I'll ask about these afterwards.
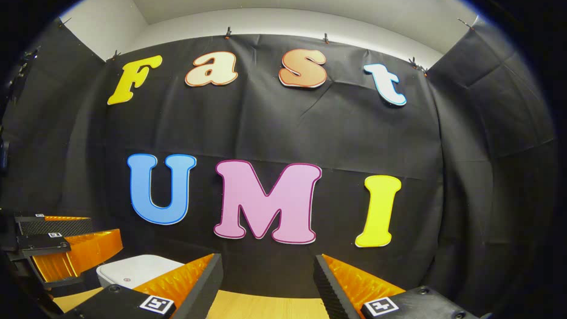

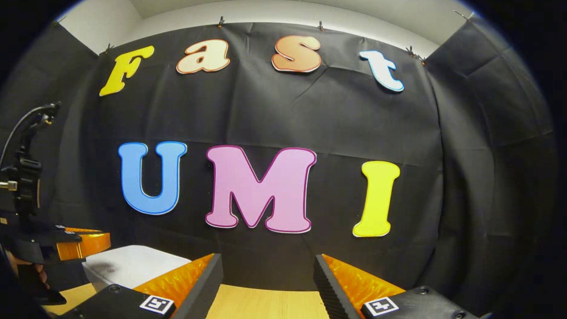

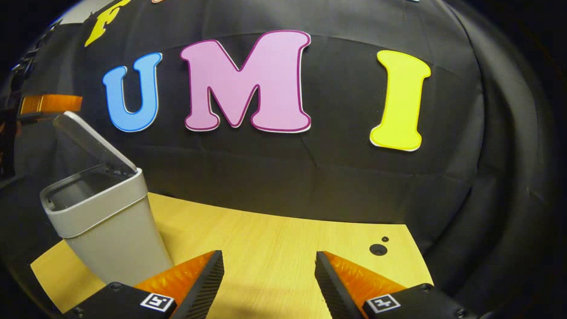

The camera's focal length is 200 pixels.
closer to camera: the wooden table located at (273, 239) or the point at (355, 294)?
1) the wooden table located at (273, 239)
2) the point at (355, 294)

2) the point at (355, 294)

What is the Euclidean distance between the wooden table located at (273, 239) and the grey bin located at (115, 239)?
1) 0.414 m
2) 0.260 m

1) 0.414 m

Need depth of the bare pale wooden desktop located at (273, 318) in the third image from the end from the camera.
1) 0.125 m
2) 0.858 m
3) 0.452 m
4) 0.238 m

3) 0.452 m

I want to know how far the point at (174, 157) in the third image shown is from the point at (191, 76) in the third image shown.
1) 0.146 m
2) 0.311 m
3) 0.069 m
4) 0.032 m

2) 0.311 m

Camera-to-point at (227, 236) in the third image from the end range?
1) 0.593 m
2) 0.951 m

1) 0.593 m

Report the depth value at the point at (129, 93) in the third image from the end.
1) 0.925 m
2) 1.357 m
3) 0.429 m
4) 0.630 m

4) 0.630 m

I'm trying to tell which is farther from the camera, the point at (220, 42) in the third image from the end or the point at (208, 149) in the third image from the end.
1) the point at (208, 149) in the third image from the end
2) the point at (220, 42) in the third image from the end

2) the point at (220, 42) in the third image from the end

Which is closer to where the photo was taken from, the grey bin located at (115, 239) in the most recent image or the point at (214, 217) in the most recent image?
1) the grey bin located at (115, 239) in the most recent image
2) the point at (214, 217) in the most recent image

1) the grey bin located at (115, 239) in the most recent image

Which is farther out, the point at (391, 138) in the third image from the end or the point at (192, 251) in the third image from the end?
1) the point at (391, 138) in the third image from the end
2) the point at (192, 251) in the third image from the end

1) the point at (391, 138) in the third image from the end

